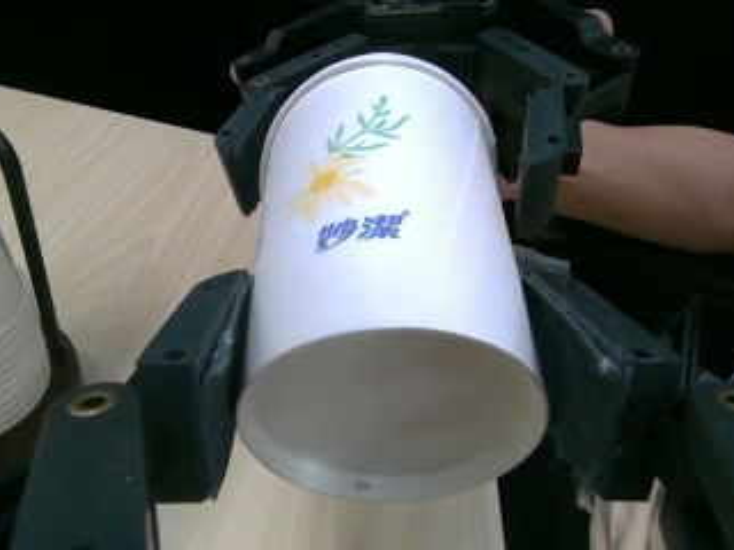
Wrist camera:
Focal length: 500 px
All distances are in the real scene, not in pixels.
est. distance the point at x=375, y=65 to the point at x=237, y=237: 0.28 m
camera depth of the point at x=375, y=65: 0.11 m
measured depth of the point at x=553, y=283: 0.09 m
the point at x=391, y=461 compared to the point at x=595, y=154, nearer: the point at x=391, y=461
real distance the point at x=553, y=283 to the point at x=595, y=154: 0.29 m
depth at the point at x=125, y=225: 0.35 m
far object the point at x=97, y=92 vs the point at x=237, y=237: the point at x=97, y=92
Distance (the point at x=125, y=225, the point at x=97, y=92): 0.60 m
